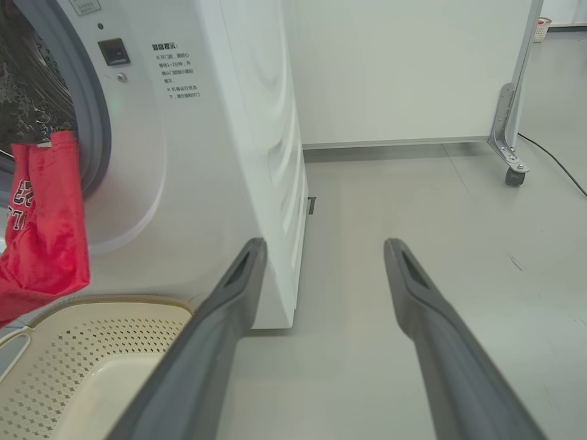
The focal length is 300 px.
<question>Do you see a caster anywhere? True or false?</question>
<answer>True</answer>
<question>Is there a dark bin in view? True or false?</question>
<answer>False</answer>
<question>Give a pixel on the washer, and its distance along the optical axis in centimeters.</question>
<answer>(216, 153), 30 centimeters</answer>
<question>I'd like the distance from the camera to pixel (565, 316). (Unit: centimeters) Tell me briefly.</question>
<answer>Roughly 47 centimeters.</answer>
<question>Between pixel (99, 26) and pixel (461, 66), what's closest to the camera? Tell me briefly.</question>
<answer>Pixel (99, 26), by the look of it.</answer>
<question>What depth would a depth sensor at the camera report for the basket (centimeters)? Tell me briefly.</question>
<answer>50 centimeters or so.</answer>
